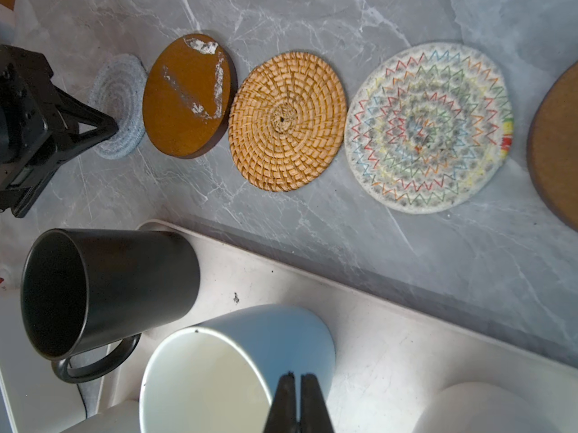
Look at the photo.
Less than 8.1 centimeters from the camera: is that where the point at [558, 1] is? (Y/N)
Answer: N
So how far away from us is the glossy brown coaster located at [188, 95] in this picture? I need it in cm. Digits only.
Answer: 28.8
Is the gap between the camera and the rattan coaster located at [287, 121] smaller than 40 centimeters? (Y/N)
Answer: Y
The glossy brown coaster located at [188, 95] is how far from the zigzag-stitched spiral coaster located at [429, 128]? I need it in cm. Digits only.
Answer: 21.3
Could you estimate how far the point at [250, 10] is from the camera? I need it in cm. Digits only.
Answer: 27.6
Need depth of the zigzag-stitched spiral coaster located at [429, 128] from the camera. I need it in cm. Digits only.
Answer: 19.6
Am I right that the point at [550, 299] is closer to the camera than the point at [359, 126], or not? (Y/N)
Answer: Y
how far away is the rattan coaster located at [287, 121] from the point at [450, 131]
I need it in cm. Digits only.
Answer: 12.1
